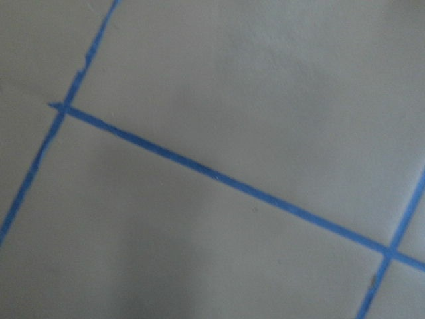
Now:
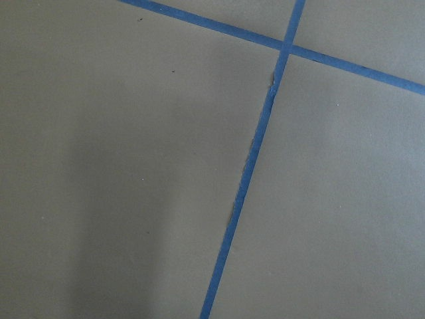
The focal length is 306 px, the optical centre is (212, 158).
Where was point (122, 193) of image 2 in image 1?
out of view
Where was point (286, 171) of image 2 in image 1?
out of view
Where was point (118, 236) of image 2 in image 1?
out of view
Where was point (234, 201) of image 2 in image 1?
out of view
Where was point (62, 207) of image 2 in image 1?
out of view
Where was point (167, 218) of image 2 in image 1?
out of view
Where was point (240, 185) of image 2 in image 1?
out of view
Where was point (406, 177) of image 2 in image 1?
out of view
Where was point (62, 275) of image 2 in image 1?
out of view
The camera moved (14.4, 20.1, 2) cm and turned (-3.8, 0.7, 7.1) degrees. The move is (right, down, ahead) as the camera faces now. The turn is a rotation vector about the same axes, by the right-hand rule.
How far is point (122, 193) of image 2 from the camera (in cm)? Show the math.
In image 1: out of view, so can't triangulate
Depth by eye: about 34.7 cm
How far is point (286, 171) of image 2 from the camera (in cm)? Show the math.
In image 1: out of view, so can't triangulate
Depth by eye: about 34.9 cm
